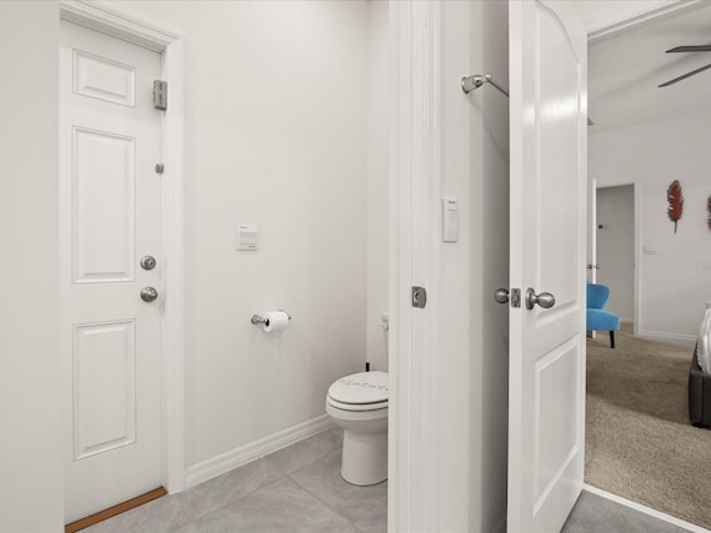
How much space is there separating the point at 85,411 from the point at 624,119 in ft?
18.9

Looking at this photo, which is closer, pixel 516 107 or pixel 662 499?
pixel 516 107

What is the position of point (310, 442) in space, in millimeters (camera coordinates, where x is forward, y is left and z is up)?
(2159, 261, -1005)

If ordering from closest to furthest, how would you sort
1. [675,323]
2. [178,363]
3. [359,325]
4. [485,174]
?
[485,174], [178,363], [359,325], [675,323]

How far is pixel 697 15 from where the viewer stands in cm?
256

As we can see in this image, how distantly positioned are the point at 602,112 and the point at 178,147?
4.64 meters

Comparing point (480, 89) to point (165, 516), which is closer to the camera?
point (480, 89)

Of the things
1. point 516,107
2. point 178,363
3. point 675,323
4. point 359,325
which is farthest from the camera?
point 675,323

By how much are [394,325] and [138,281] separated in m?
1.19

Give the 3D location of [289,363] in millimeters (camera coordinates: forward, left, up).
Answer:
(2143, 380, -553)

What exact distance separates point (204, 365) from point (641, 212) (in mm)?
5302

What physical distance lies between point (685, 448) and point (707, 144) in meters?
3.84

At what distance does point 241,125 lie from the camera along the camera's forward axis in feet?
6.23

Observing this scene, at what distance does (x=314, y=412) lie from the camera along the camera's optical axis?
228 cm

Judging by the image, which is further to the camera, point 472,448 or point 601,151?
point 601,151

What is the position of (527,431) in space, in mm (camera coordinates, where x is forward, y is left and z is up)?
(1141, -505, -486)

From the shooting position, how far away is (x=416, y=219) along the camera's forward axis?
105 centimetres

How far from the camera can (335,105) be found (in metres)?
2.40

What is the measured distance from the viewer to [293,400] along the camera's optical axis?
2169 millimetres

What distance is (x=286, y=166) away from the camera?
6.96 ft

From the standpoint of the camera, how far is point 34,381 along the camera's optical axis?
340 mm

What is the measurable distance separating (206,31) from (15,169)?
178 cm

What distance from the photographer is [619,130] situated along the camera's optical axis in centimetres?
495
